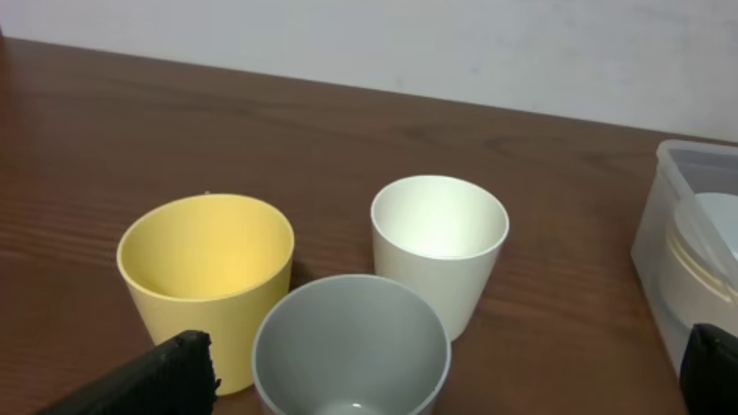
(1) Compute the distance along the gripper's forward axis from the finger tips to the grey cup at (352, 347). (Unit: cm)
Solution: 10.9
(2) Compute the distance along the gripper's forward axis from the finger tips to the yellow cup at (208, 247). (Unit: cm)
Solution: 15.4
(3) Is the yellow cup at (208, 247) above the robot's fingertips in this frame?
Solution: yes
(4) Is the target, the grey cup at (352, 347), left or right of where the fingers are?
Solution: left
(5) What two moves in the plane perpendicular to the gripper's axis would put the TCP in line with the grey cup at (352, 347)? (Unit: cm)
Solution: 4.2 to the left, 10.8 down
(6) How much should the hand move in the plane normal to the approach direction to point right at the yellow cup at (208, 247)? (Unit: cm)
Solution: 12.7 to the left, 8.0 down
